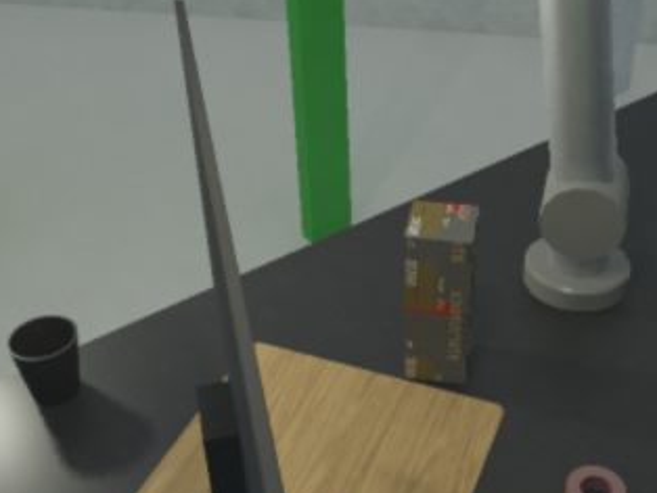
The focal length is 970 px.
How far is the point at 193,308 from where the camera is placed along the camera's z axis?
1.238 metres

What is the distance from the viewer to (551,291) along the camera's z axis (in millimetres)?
1191

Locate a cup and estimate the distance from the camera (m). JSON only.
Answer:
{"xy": [51, 372], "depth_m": 1.071}

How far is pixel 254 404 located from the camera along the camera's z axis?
16.88 inches

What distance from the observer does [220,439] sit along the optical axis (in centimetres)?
67.3

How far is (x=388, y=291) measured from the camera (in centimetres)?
124.7

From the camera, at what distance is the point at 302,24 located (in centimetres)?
255.2

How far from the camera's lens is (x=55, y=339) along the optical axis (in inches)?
44.28

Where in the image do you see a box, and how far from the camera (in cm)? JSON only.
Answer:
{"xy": [440, 291], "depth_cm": 103.1}

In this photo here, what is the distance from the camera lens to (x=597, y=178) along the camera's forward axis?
3.651 feet

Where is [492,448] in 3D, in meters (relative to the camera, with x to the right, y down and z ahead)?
(0.175, 0.214, 1.021)

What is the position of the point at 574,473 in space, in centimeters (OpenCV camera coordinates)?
(24.7, 22.8, 96.2)
